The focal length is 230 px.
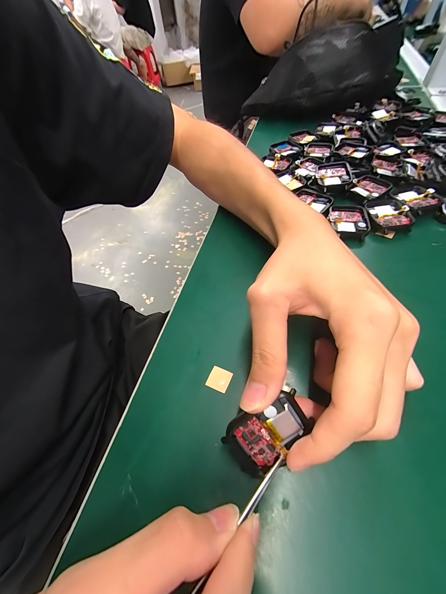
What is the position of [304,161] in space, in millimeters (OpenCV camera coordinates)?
(111, -185, 318)

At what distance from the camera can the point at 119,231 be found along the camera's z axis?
4.865 ft

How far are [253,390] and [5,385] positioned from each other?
27.3 centimetres

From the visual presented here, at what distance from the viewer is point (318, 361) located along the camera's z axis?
157 millimetres

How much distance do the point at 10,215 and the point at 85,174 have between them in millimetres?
81

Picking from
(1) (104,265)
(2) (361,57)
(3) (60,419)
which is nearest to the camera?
(3) (60,419)

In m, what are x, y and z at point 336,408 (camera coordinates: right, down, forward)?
(0.053, 0.052, 0.109)

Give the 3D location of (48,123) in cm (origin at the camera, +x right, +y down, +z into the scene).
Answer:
(-15.0, -14.9, 20.0)

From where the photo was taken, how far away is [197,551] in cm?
9.1

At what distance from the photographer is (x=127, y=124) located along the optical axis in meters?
0.234

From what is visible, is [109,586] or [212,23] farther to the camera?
[212,23]

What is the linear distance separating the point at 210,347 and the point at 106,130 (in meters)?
0.230

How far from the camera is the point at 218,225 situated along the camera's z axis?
26.9 cm

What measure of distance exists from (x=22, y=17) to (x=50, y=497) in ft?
1.464

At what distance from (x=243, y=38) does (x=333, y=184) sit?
722 millimetres

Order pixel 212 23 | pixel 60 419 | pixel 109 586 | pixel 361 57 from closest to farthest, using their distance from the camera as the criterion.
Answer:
pixel 109 586
pixel 60 419
pixel 361 57
pixel 212 23

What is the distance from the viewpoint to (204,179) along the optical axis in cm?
27.2

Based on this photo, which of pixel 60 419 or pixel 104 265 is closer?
pixel 60 419

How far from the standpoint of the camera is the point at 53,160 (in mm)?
218

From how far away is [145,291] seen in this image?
1.180m

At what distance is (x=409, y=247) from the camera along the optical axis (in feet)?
0.751

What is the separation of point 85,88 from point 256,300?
0.787 feet

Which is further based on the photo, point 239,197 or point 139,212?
point 139,212
